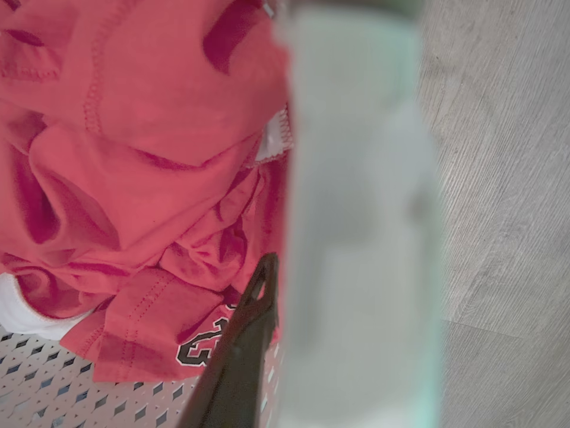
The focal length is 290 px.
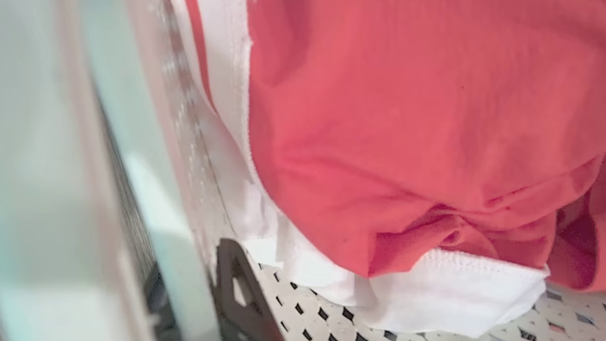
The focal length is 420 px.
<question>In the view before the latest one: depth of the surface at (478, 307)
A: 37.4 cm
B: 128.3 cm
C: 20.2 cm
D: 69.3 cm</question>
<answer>A</answer>
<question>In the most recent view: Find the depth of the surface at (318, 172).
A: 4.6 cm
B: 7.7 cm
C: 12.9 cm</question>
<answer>C</answer>
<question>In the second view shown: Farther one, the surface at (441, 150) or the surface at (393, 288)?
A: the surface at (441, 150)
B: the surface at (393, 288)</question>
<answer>B</answer>
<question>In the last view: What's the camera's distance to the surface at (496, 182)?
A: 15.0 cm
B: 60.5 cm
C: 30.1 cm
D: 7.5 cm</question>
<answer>A</answer>
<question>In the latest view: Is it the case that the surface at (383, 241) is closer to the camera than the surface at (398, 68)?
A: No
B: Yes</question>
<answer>A</answer>
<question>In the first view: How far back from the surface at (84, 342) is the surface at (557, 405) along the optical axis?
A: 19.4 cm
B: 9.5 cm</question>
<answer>A</answer>
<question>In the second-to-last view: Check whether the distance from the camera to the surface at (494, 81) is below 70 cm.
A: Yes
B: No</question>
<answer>A</answer>
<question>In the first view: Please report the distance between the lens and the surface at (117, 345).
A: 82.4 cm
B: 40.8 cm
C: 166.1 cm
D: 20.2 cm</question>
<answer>D</answer>
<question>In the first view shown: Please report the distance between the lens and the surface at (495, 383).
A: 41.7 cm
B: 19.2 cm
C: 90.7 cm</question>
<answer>A</answer>
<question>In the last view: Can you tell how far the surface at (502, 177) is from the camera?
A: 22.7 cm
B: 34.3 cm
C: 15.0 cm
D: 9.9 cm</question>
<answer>C</answer>
